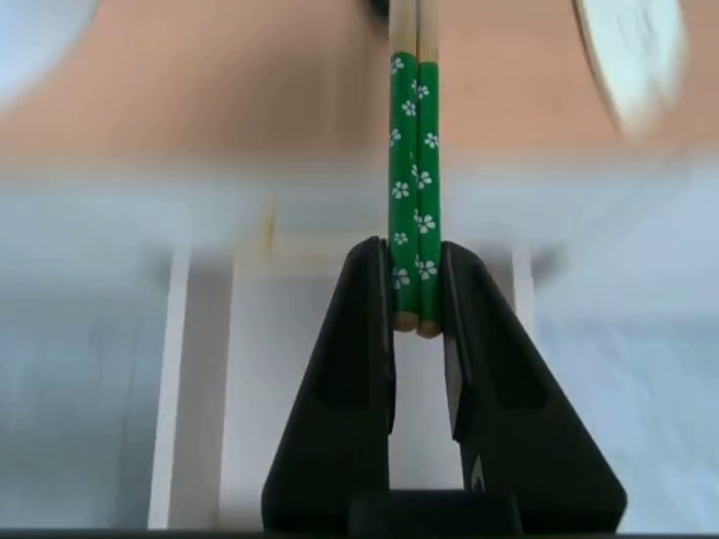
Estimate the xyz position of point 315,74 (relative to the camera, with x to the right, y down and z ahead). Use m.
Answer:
(-0.020, -0.090, 0.230)

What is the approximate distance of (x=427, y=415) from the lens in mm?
571

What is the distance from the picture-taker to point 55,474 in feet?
3.036

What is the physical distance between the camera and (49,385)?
0.960m

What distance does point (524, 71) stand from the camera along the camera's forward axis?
0.221 metres

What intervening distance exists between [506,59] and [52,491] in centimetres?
106.2

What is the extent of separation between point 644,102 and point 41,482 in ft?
3.627

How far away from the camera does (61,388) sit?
3.139ft

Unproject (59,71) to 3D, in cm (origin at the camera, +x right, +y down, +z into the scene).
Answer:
(-14.2, -9.4, 24.0)

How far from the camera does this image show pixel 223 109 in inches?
9.01

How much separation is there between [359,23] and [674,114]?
0.148 meters

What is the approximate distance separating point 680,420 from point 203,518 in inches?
30.40

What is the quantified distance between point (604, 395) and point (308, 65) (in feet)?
2.731

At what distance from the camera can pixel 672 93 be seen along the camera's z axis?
0.701ft

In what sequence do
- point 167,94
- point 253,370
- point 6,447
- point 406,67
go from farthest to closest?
point 6,447
point 253,370
point 167,94
point 406,67

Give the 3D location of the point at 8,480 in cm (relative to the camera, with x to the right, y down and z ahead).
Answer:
(-64.6, 39.0, 93.2)

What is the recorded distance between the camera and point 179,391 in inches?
18.27

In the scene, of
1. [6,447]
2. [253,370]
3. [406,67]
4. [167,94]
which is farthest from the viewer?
[6,447]

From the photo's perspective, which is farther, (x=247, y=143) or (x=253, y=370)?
(x=253, y=370)

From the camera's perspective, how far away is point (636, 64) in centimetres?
21.7

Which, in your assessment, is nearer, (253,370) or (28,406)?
(253,370)

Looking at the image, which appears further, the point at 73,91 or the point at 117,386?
the point at 117,386

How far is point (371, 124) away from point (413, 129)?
5.7 centimetres
